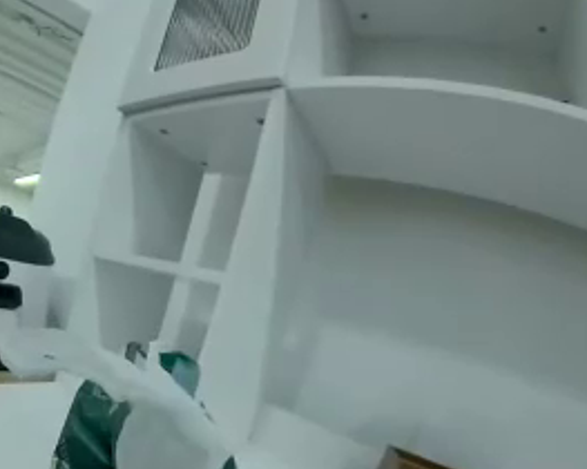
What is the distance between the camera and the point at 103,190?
515 mm

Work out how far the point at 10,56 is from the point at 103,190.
2717 mm

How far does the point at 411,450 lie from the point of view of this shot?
501 mm

